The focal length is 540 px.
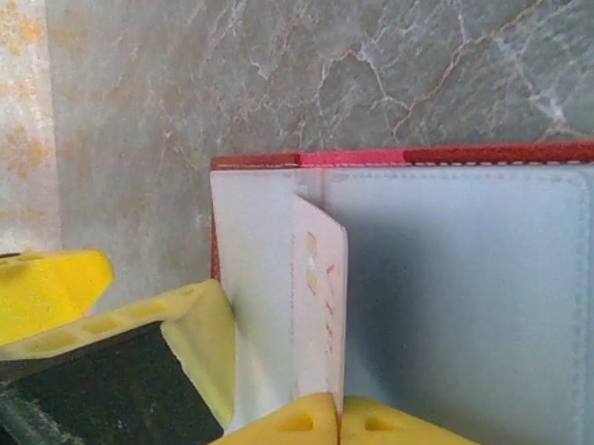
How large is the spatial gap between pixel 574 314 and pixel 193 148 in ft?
0.557

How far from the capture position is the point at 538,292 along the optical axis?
0.071 meters

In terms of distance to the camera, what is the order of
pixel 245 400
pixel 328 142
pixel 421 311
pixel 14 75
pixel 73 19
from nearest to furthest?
pixel 421 311 < pixel 328 142 < pixel 245 400 < pixel 73 19 < pixel 14 75

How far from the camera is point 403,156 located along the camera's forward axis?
96 mm

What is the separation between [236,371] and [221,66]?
100mm

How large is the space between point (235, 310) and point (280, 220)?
1.68 inches

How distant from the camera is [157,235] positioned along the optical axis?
0.267 m

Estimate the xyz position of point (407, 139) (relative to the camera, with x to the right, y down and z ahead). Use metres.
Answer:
(0.021, -0.016, 0.102)

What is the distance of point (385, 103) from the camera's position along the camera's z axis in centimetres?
10.7

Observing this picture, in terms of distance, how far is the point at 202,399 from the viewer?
136 millimetres

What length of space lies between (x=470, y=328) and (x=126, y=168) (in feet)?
0.890

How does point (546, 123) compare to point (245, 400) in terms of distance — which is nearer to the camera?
point (546, 123)

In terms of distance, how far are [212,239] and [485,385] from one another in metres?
0.136

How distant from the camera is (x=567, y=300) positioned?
67mm

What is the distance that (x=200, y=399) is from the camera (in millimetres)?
135

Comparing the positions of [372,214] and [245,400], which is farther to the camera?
[245,400]

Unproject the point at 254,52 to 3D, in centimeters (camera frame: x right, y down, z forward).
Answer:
(-1.2, -5.0, 15.8)

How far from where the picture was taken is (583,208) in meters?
0.064

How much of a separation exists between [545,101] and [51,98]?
0.679 metres

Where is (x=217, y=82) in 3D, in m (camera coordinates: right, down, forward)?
(-0.027, -0.048, 0.185)

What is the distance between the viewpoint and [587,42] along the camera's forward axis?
0.069 meters

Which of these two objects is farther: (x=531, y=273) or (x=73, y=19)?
(x=73, y=19)

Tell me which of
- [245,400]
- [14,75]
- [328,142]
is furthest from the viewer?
[14,75]
